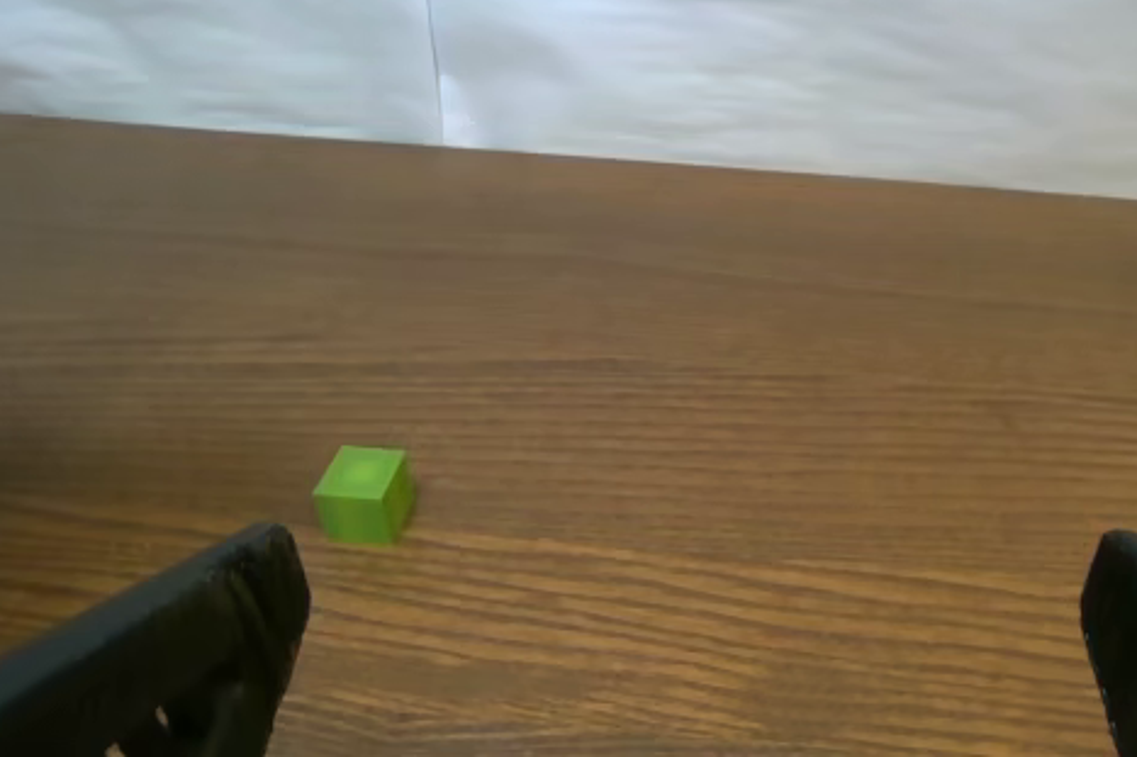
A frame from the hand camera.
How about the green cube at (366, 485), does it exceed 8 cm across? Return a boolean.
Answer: false
